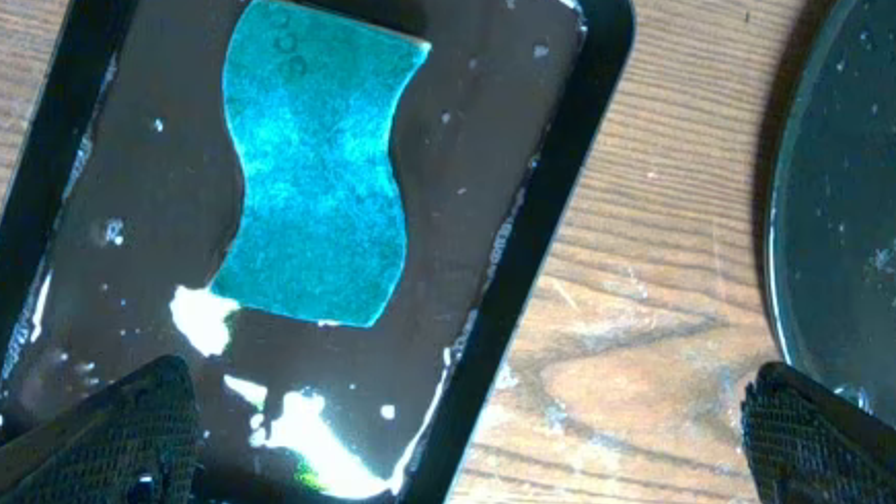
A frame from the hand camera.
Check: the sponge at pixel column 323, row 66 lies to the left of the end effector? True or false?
true
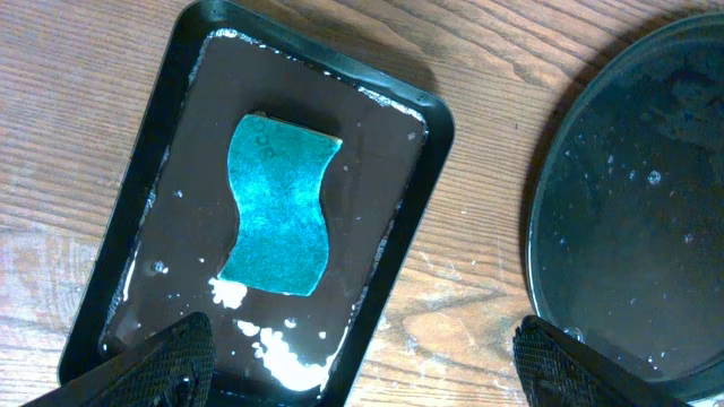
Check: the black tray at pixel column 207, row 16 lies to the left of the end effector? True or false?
true
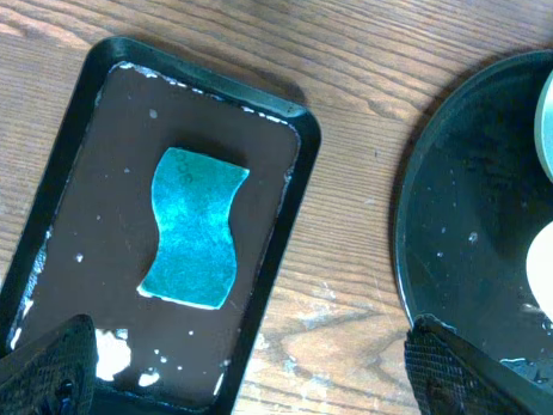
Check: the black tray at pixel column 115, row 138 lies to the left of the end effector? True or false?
true
